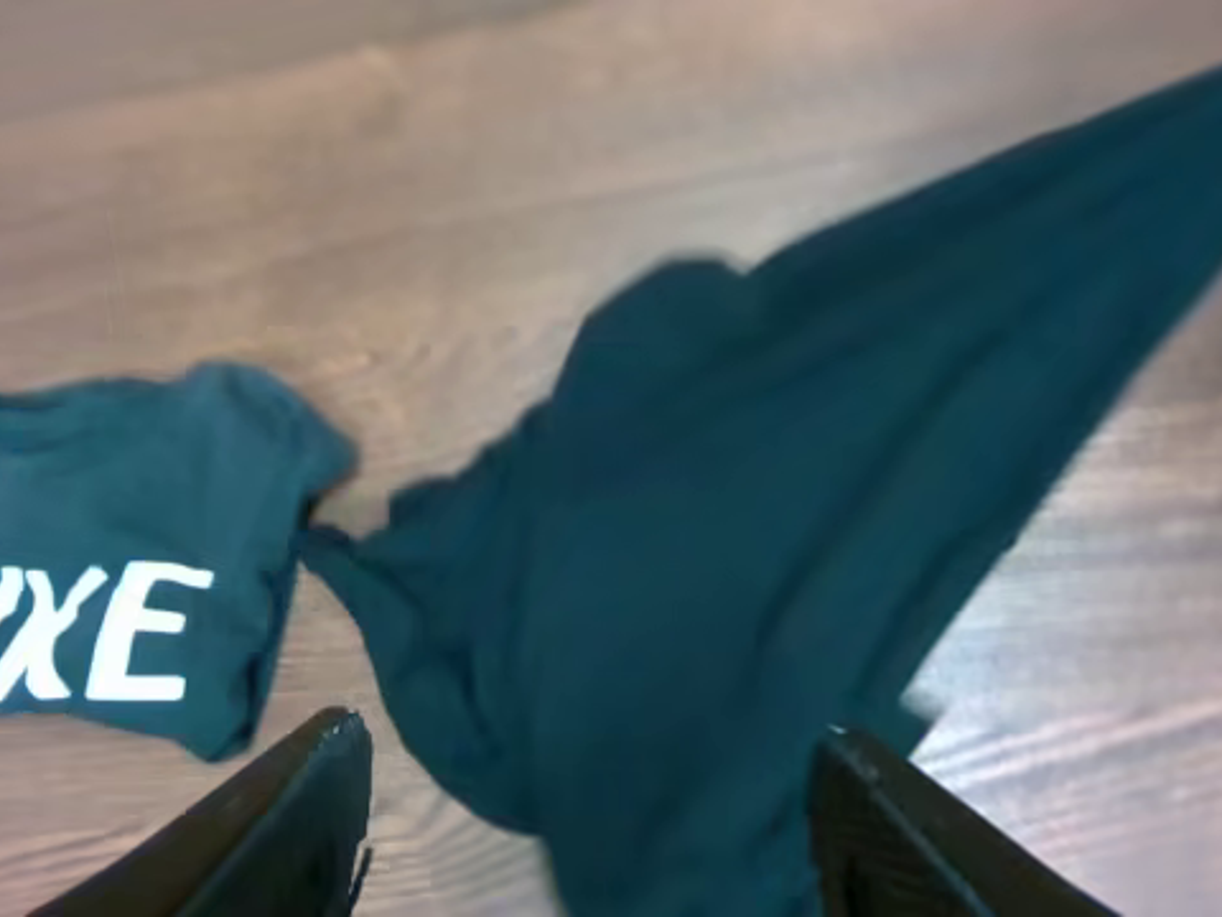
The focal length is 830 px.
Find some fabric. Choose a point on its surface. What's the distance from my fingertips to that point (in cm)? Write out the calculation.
Where the fingertips would meet: pixel (588, 753), depth ≈ 9.5 cm
Fabric: pixel (126, 518), depth ≈ 50.3 cm
Ahead = object depth - fingertip depth = 50.3 - 9.5 = 40.8 cm
Right of the fingertips ≈ -28.7 cm
Down from the fingertips ≈ 0.1 cm
Straight-line distance = sqrt(ahead^2 + right^2 + down^2) = sqrt(40.8^2 + (-28.7)^2 + 0.1^2) = 49.9 cm
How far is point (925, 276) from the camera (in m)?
0.489
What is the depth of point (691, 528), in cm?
48.3
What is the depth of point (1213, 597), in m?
0.461
